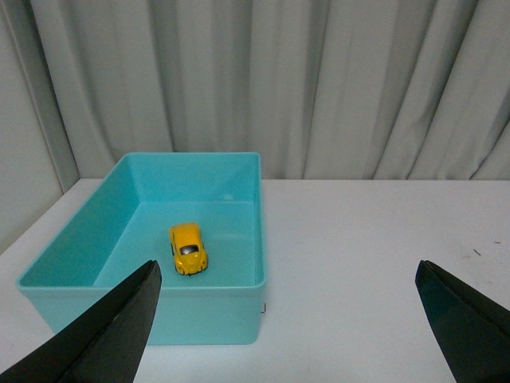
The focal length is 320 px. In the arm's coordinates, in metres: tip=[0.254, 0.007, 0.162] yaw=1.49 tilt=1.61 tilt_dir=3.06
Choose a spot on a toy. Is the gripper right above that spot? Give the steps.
Toy: pixel (188, 249)
Spot straight below the gripper: below the image
Gap right in the image ≈ -0.092 m
Gap up in the image ≈ 0.265 m
Image right, in the arm's axes = (cos(yaw), sin(yaw)) = (cos(1.49), sin(1.49)) = (0.081, 0.997)
Image up, in the arm's axes = (-sin(yaw), cos(yaw)) = (-0.997, 0.081)
Move = gap right × image right + gap up × image up = -0.092 × (0.081, 0.997) + 0.265 × (-0.997, 0.081) = (-0.272, -0.070) m
New position = tip + move = (0.254, 0.007) + (-0.272, -0.070) = (-0.018, -0.063) m
Distance to move = √((-0.272)² + (-0.070)²) = 0.281 m
Lined up (within 0.02 m)? 0.281 ≥ 0.02, so no
